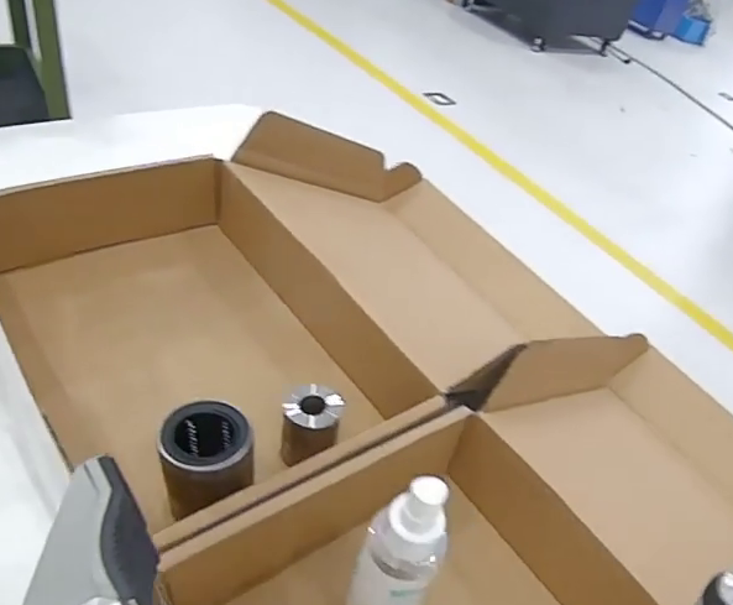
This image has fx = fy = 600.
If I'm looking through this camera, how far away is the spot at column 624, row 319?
About 5 feet.

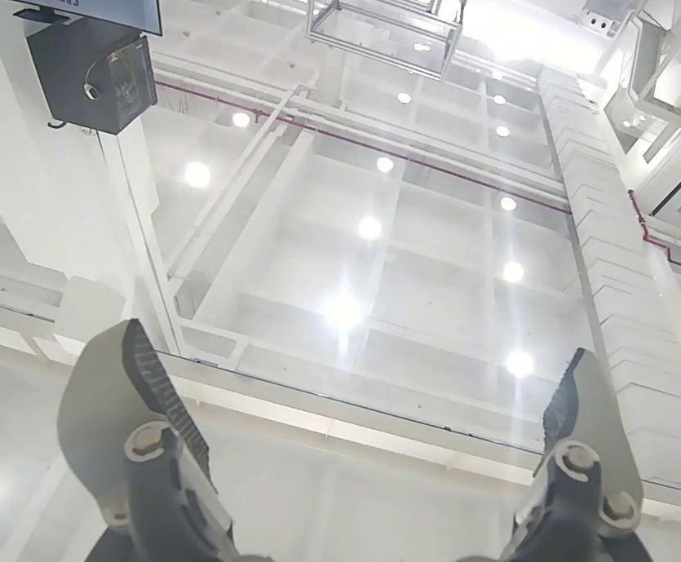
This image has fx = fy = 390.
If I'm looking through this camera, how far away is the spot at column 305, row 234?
About 13 feet.

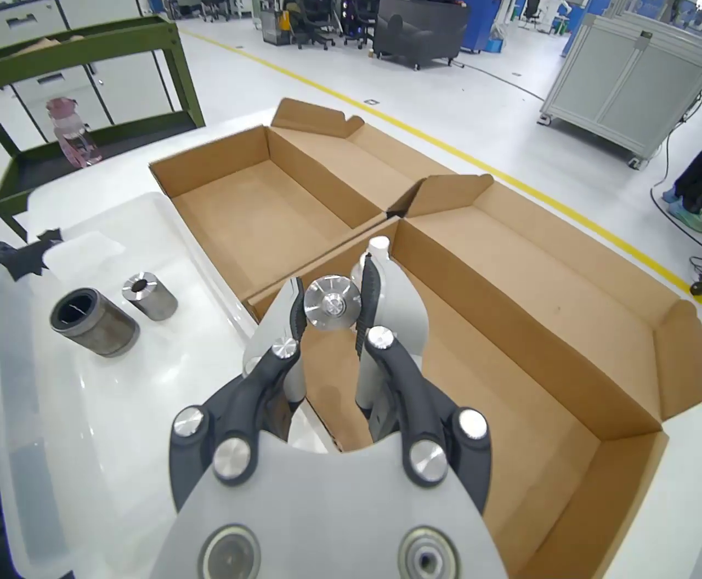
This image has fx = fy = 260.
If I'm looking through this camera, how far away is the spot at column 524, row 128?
About 6 feet.

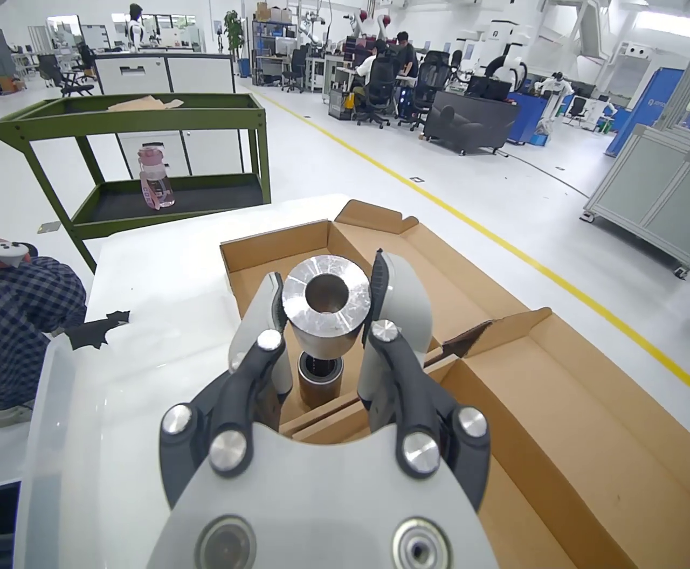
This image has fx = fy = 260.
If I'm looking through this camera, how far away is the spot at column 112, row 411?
About 1 foot.

